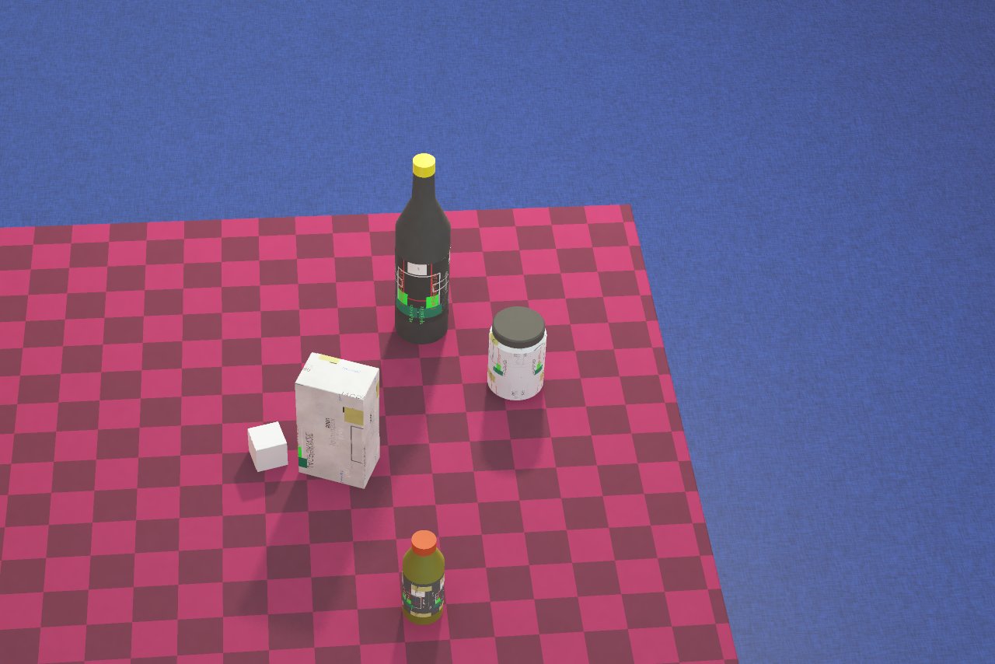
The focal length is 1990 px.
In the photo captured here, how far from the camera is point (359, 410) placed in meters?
2.513

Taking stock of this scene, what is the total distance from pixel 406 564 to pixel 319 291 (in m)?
0.613

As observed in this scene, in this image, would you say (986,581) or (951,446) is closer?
(986,581)

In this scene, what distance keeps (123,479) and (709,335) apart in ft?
5.284

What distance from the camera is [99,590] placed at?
247.3 centimetres

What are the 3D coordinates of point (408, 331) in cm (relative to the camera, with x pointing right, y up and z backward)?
(-12.6, 0.1, -280.5)

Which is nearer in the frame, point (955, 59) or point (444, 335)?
point (444, 335)

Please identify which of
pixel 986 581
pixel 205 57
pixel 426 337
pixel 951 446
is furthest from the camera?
pixel 205 57

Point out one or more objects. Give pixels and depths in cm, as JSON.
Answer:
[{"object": "block", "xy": [267, 446], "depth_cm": 260.4}, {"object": "box", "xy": [337, 420], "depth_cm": 253.7}]

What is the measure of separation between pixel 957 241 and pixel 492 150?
1008 mm

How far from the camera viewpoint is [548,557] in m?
2.540

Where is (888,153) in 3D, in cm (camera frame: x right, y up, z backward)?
(86.0, 39.2, -437.3)

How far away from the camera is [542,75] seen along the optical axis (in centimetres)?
453.6

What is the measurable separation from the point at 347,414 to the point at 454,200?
1719 mm

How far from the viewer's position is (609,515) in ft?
8.515

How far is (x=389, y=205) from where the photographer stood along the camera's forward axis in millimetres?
4178

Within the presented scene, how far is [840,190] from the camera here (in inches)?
168.23

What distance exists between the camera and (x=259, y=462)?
261.5cm
